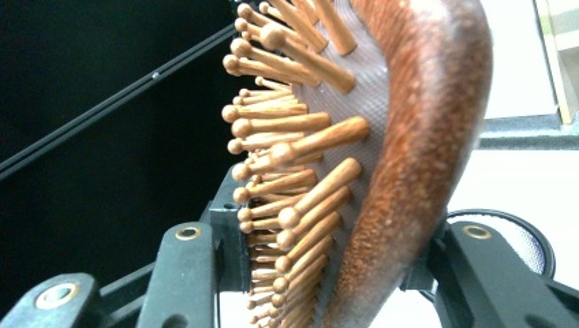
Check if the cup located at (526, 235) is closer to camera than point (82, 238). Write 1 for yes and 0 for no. 1
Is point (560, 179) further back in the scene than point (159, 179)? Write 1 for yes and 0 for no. 0
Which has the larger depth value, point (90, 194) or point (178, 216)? Point (178, 216).
